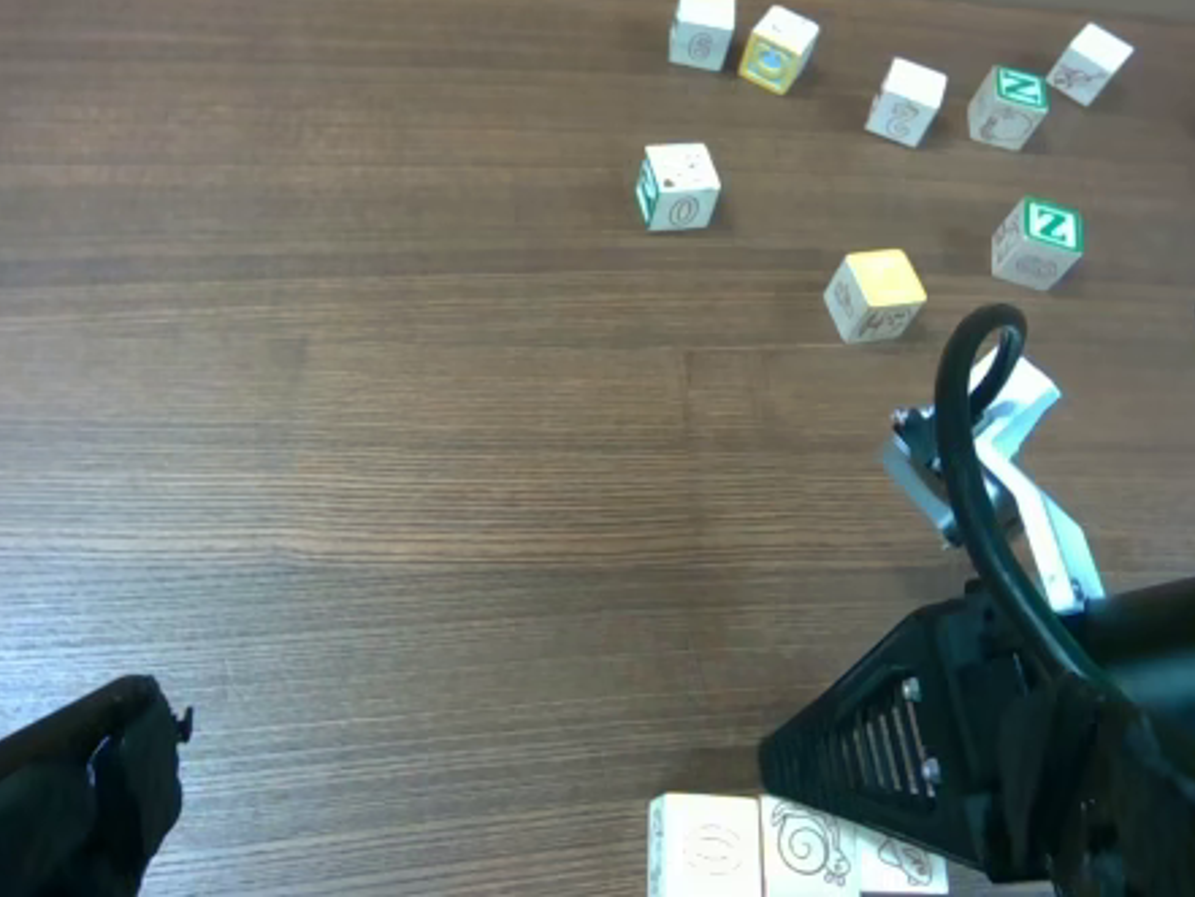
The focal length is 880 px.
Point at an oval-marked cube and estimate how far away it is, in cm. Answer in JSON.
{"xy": [1039, 237], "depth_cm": 42.4}
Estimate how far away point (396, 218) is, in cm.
41.0
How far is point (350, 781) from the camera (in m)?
0.289
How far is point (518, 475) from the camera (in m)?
0.353
